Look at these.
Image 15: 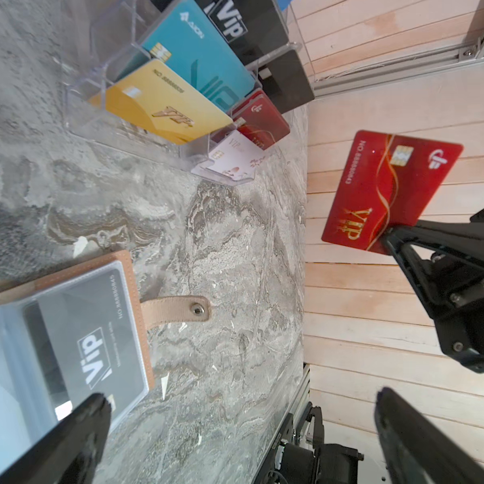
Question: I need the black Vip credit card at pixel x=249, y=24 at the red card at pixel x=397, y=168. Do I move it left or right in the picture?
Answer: right

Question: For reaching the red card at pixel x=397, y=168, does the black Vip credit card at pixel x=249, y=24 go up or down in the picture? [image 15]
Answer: down

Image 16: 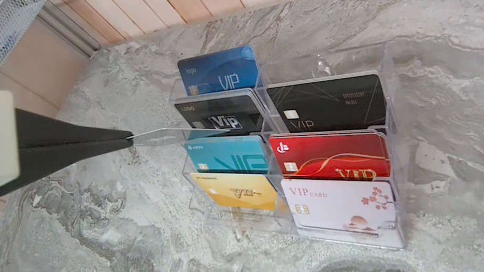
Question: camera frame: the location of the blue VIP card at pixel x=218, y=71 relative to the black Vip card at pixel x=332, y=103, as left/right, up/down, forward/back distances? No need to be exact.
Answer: left by 91 mm, up by 29 mm, forward by 51 mm

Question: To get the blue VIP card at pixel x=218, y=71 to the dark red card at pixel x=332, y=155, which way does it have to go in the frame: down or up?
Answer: down

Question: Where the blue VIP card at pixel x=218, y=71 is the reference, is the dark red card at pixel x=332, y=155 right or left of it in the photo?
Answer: right

